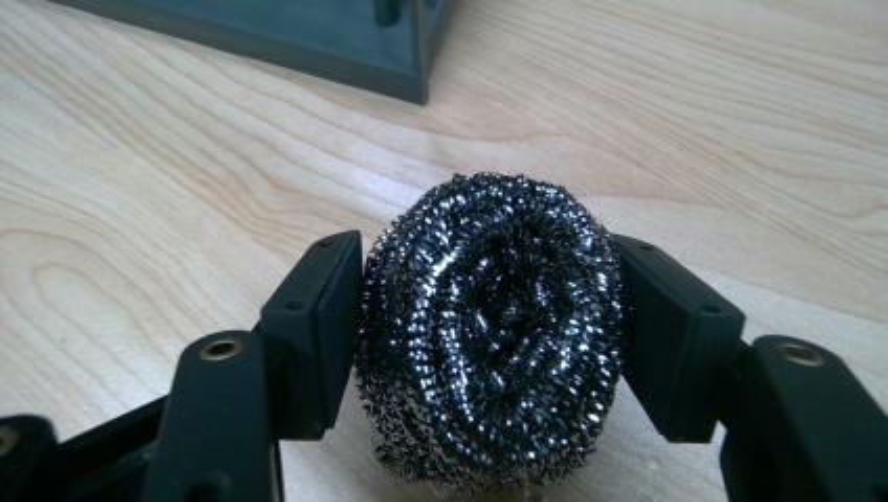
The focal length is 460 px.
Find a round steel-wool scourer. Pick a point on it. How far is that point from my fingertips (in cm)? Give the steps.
Where the fingertips would meet: pixel (479, 277), depth ≈ 11.2 cm
Round steel-wool scourer: pixel (489, 356), depth ≈ 7.9 cm
Ahead = object depth - fingertip depth = 7.9 - 11.2 = -3.3 cm
Right of the fingertips ≈ -0.1 cm
Down from the fingertips ≈ 1.2 cm
Distance = sqrt(ahead^2 + right^2 + down^2) = sqrt((-3.3)^2 + (-0.1)^2 + 1.2^2) = 3.5 cm
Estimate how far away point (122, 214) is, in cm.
14.9
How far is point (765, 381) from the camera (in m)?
0.062
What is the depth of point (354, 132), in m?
0.158
